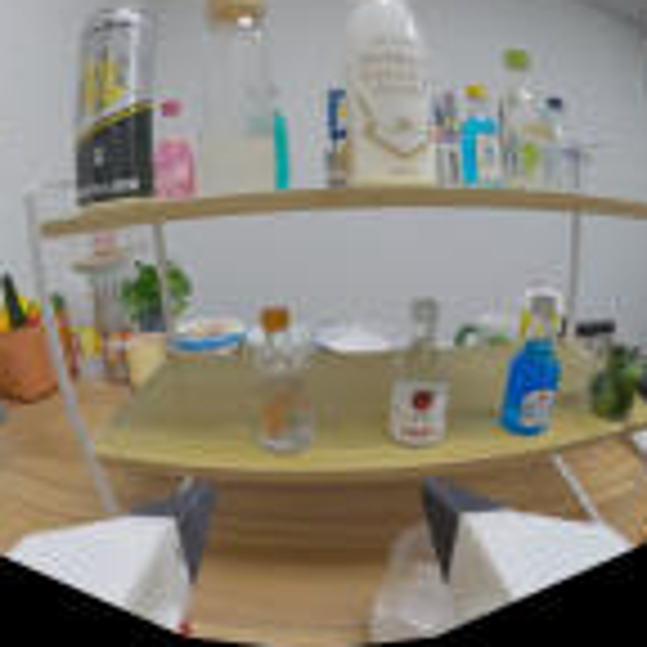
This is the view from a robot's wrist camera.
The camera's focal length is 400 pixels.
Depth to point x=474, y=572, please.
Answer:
Roughly 7.8 cm
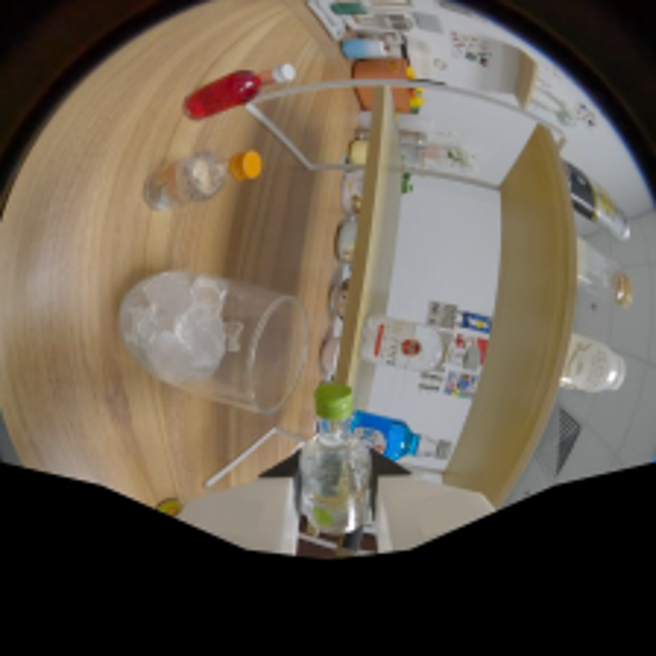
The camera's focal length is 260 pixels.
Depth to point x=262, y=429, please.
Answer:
Roughly 40.4 cm
